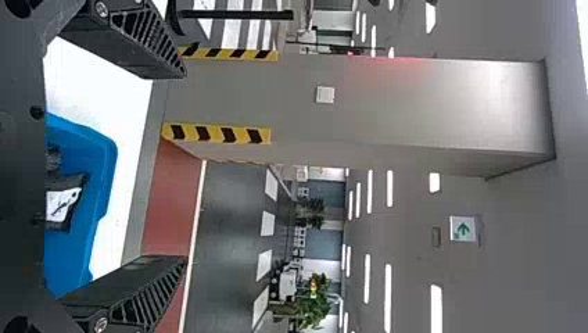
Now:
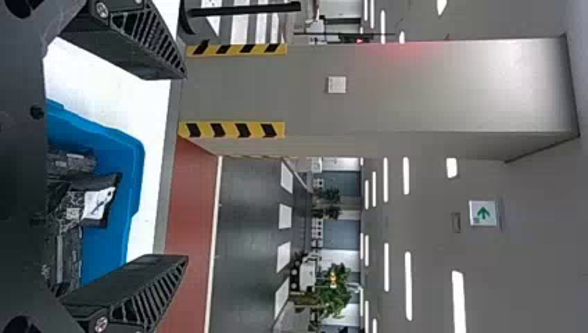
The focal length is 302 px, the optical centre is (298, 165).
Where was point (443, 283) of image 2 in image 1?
[422, 296]
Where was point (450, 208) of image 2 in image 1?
[431, 223]
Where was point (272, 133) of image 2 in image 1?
[258, 139]
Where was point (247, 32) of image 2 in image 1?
[239, 37]
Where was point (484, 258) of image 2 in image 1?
[463, 274]
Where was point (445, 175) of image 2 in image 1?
[428, 190]
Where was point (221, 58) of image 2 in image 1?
[210, 62]
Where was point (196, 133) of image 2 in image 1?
[180, 136]
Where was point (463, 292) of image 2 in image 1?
[441, 305]
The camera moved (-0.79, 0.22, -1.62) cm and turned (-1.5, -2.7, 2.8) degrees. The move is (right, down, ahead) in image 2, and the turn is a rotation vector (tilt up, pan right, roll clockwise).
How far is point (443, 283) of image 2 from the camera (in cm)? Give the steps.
Match in image 1: (422, 296)
Lens distortion: small
With the camera's turn undone = (422, 296) rotated by (1.5, 2.7, -2.8) degrees = (444, 283)
Parallax in x = 444 - 443 = 1 px, too small to triangulate
Depth: about 413.9 cm
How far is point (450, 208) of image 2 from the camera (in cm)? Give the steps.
Match in image 1: (431, 223)
Lens distortion: small
With the camera's turn undone = (431, 223) rotated by (1.5, 2.7, -2.8) degrees = (450, 209)
Parallax in y = 209 - 208 = 1 px, too small to triangulate
Depth: about 396.7 cm
